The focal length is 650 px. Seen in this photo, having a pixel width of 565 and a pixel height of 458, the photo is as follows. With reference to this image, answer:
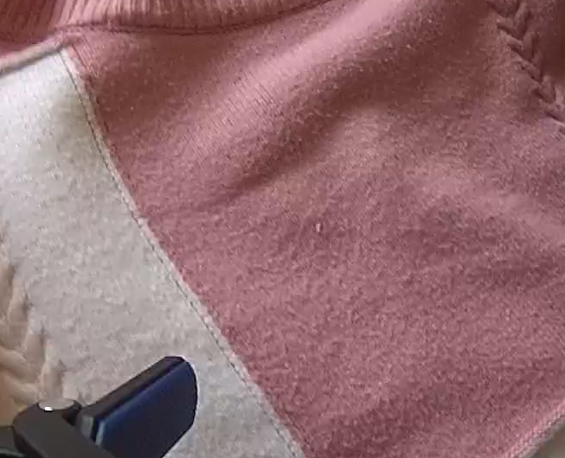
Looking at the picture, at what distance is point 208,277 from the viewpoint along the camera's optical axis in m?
0.191

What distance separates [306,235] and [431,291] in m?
0.044

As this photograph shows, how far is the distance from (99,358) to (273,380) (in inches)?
1.96

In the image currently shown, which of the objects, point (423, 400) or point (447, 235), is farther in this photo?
point (447, 235)

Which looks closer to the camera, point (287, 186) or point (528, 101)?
point (287, 186)

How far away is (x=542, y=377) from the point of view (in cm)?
19.5

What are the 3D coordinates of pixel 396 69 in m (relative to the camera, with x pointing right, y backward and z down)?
(0.042, -0.234, -0.060)

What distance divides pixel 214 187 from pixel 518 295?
10.7 centimetres

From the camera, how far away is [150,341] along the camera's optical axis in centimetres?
17.8

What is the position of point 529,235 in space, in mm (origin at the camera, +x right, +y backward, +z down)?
(86, -214, 3)

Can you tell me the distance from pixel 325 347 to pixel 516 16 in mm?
169

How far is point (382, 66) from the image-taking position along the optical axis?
233 mm

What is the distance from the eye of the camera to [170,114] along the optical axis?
0.723 feet

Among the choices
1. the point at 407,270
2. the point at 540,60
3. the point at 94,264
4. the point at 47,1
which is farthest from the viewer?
the point at 540,60

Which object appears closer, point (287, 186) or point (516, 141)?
point (287, 186)

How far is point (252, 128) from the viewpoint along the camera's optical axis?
0.721 ft

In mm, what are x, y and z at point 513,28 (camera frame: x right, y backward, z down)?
(97, -254, -87)

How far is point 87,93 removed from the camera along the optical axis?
0.705 ft

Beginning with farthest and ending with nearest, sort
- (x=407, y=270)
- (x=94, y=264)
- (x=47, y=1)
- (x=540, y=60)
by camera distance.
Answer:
(x=540, y=60) → (x=47, y=1) → (x=407, y=270) → (x=94, y=264)

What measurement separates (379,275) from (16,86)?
0.142m

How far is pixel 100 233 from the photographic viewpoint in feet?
0.622

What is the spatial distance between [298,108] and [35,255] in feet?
0.335

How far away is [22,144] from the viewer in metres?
0.201
